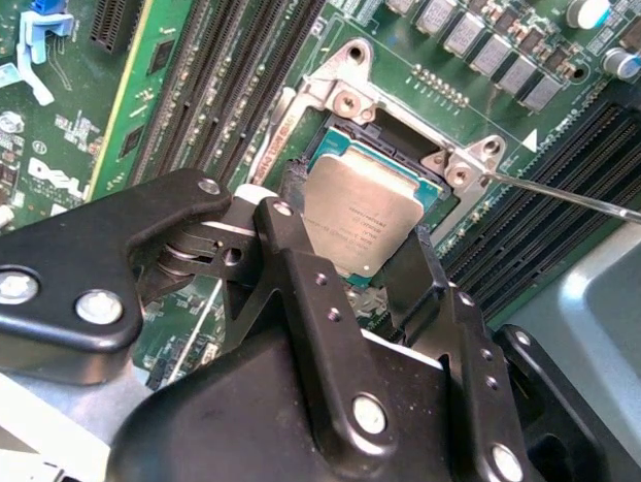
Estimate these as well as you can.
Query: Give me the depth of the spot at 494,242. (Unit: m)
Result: approximately 0.159 m
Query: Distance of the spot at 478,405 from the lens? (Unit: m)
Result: approximately 0.077 m
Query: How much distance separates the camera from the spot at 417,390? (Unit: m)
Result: approximately 0.080 m
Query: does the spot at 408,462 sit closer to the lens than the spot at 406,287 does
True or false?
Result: true
